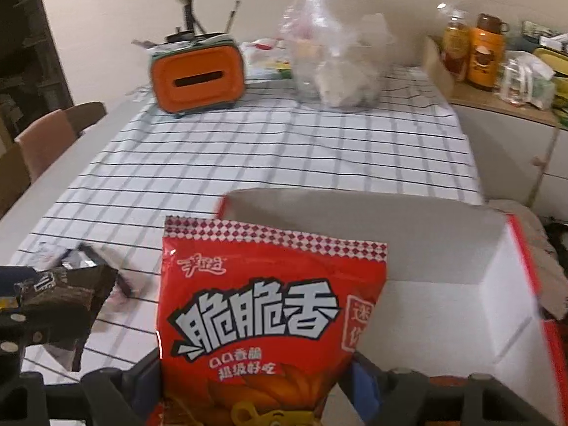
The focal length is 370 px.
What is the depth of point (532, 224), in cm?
72.8
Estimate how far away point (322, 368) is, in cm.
11.6
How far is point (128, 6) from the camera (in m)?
0.90
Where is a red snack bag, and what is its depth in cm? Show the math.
Pixel: (263, 314)
Endpoints: (157, 331), (355, 346)
Apparent size = √((355 - 157)² + (346 - 331)²) = 199 px
Actual size ≈ 6.9 cm
Distance from the camera = focal length × actual size / apparent size = 370 × 6.9 / 199 = 12.8 cm
